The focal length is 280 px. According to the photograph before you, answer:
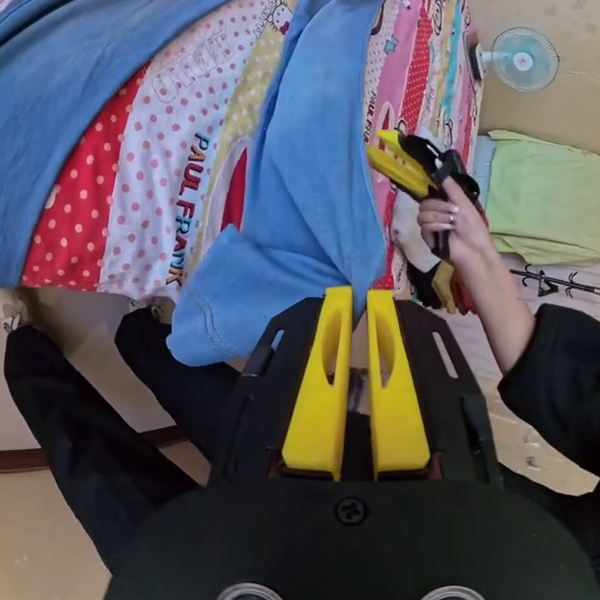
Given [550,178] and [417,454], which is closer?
[417,454]

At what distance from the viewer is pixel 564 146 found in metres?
1.164

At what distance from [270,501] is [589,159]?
2.497 meters

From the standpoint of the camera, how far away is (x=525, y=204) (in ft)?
4.595

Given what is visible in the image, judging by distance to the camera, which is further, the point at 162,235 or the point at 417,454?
the point at 162,235

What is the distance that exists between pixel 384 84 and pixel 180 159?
18.27 inches

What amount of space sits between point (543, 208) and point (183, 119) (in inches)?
84.01

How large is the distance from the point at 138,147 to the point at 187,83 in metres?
0.082

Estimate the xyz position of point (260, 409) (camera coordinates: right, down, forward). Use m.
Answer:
(-0.012, 0.031, 0.076)

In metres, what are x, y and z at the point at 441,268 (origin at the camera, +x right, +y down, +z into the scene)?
(0.377, -0.087, 0.667)

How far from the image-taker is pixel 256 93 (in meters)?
0.278

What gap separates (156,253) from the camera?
0.268m

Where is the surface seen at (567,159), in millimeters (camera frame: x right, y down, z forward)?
(1833, -1039, 1166)

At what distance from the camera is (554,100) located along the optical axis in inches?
35.85

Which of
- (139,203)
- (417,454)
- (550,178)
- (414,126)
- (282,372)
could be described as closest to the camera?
(417,454)

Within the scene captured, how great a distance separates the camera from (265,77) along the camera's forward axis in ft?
0.905

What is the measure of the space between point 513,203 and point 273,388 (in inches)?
83.98

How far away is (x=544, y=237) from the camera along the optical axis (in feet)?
4.424

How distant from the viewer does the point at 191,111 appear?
9.26 inches

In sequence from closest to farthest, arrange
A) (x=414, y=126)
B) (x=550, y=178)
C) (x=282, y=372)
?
(x=282, y=372), (x=414, y=126), (x=550, y=178)

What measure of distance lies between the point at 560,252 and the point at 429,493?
7.192 ft

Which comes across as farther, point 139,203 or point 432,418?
point 139,203

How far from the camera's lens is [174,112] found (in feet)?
0.734
